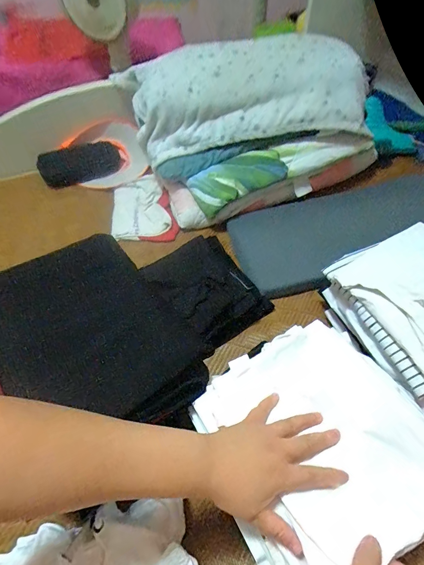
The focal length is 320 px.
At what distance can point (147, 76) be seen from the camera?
2.629 feet

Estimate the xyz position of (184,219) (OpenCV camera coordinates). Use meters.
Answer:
(-0.070, -0.162, 0.816)

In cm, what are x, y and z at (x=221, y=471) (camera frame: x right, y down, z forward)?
(0.9, 18.2, 30.6)

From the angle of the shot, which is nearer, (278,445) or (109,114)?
(278,445)

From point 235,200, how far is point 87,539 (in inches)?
26.74

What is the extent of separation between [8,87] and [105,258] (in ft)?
4.043

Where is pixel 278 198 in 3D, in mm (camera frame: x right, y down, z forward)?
(171, -217, 822)

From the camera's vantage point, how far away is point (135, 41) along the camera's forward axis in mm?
1210

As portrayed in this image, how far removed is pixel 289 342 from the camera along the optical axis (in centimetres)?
42.6

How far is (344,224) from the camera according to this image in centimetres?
82.6

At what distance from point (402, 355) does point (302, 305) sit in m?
0.237

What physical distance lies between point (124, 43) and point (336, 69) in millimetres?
869

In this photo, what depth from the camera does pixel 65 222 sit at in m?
0.871

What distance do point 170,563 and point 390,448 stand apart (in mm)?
293

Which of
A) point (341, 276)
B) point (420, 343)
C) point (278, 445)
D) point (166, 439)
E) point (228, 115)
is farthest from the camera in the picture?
point (228, 115)

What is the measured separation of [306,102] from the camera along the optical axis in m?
0.735

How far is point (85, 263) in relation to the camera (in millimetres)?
527

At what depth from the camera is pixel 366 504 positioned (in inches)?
12.84

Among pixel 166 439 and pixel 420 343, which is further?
pixel 420 343

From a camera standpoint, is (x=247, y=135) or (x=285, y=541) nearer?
(x=285, y=541)

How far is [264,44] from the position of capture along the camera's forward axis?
2.545ft

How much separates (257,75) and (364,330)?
0.615m

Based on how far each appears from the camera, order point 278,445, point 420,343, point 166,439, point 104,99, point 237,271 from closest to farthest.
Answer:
point 166,439 < point 278,445 < point 420,343 < point 237,271 < point 104,99
